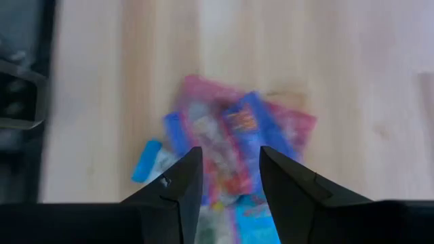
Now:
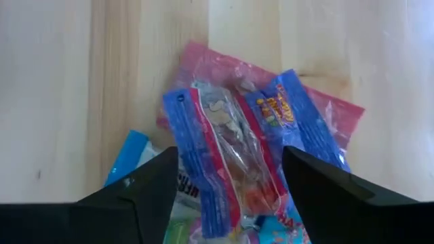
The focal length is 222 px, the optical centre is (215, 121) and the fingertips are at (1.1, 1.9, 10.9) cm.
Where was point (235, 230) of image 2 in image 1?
[217, 204]
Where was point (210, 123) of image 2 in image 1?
[194, 133]
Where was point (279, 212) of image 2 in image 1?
[246, 192]
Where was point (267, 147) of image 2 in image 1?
[236, 147]
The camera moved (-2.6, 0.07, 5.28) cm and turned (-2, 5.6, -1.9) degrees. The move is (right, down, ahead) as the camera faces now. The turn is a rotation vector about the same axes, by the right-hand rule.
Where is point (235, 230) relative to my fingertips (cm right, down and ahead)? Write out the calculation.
Match in image 1: (217, 204)
Lens distortion: small
Without the rotation = (217, 204) rotated by (2, -5.6, 1.9) degrees = (193, 195)
Parallax in x = 193 − 235 = -42 px
Pixels from centre = 193 − 215 = -22 px
Depth = (focal length × move right − pixels from centre × move ahead) ÷ parallax = (222 × (-2.6) − (-22) × 5.28) ÷ (-42) = (-577.2 − (-116.16)) ÷ (-42) = -461.04 ÷ (-42) = 11.0 cm
Right of the camera = (x − centre x) × depth ÷ focal length = (235 − 215) × 11.0 ÷ 222 = 1.0 cm
Down from the camera = (y − centre y) × depth ÷ focal length = (230 − 121) × 11.0 ÷ 222 = 5.4 cm
Offset = (right, down, depth) − fingertips = (1.0, 5.4, 11.0) − (1.1, 1.9, 10.9) = (-0.1, 3.5, 0.1) cm
Would the fingertips close on that exact spot? no
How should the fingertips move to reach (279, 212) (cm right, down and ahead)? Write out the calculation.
Match in image 1: (246, 192)
Lens distortion: small
Without the rotation = (246, 192) rotated by (2, -5.6, 1.9) degrees = (222, 184)
Parallax in x = 222 − 279 = -57 px
Pixels from centre = 222 − 215 = 7 px
Depth = (focal length × move right − pixels from centre × move ahead) ÷ parallax = (222 × (-2.6) − 7 × 5.28) ÷ (-57) = (-577.2 − 36.96) ÷ (-57) = -614.16 ÷ (-57) = 10.8 cm
Right of the camera = (x − centre x) × depth ÷ focal length = (279 − 215) × 10.8 ÷ 222 = 3.1 cm
Down from the camera = (y − centre y) × depth ÷ focal length = (212 − 121) × 10.8 ÷ 222 = 4.4 cm
Offset = (right, down, depth) − fingertips = (3.1, 4.4, 10.8) − (1.1, 1.9, 10.9) = (2.0, 2.5, -0.1) cm
Would the fingertips close on that exact spot? no
